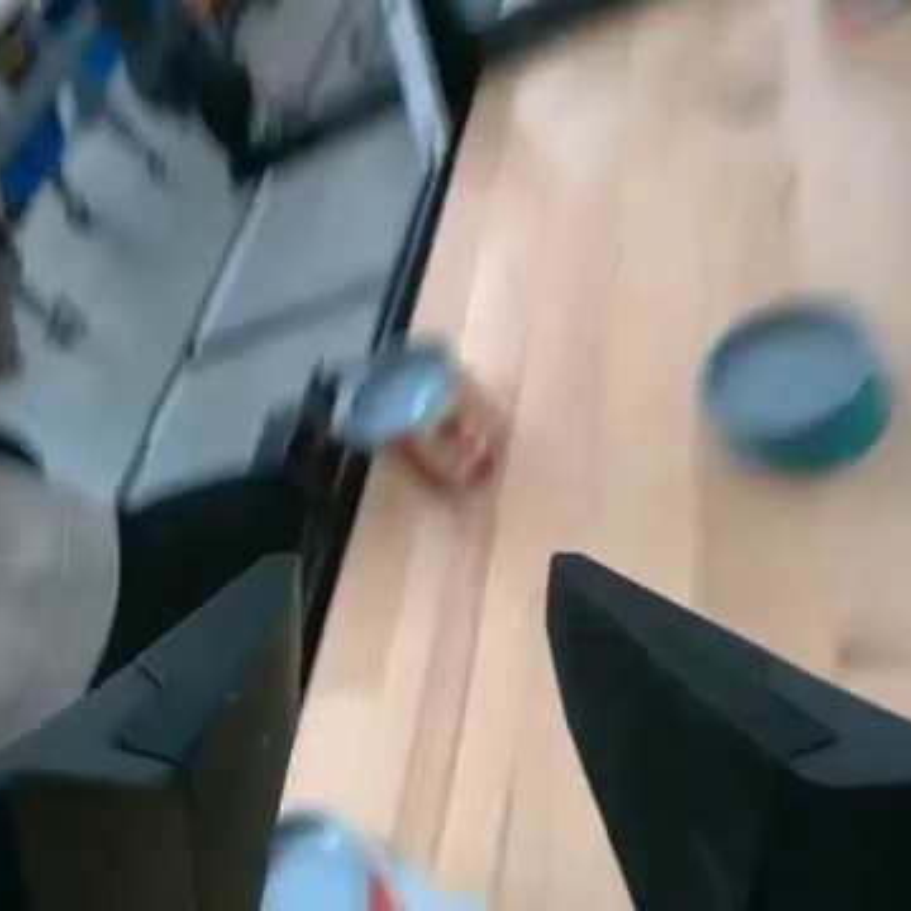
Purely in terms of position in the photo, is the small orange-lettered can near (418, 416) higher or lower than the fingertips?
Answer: Higher.
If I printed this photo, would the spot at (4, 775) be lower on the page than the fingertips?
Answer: Yes.
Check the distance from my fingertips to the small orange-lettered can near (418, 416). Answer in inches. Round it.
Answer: 11 inches.
